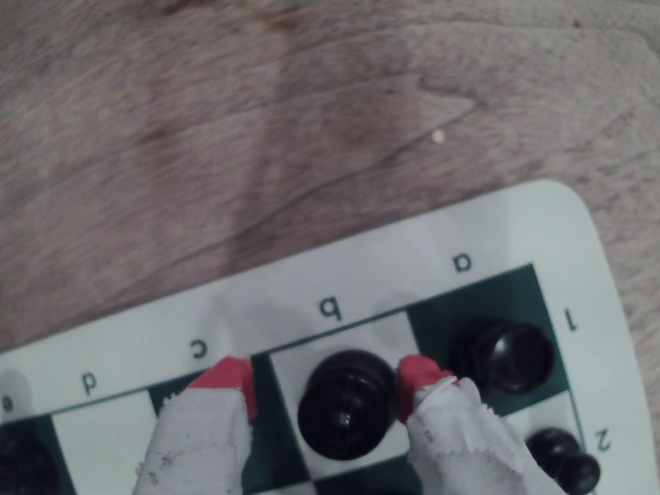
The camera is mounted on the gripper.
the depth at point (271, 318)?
Approx. 6.0 inches
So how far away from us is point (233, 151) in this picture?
Approx. 6.4 inches
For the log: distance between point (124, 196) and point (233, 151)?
Approx. 1.4 inches
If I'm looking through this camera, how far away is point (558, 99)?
Approx. 6.2 inches
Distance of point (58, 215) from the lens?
Approx. 6.4 inches
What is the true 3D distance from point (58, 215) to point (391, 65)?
Approx. 4.5 inches
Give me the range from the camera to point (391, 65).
Approx. 6.5 inches
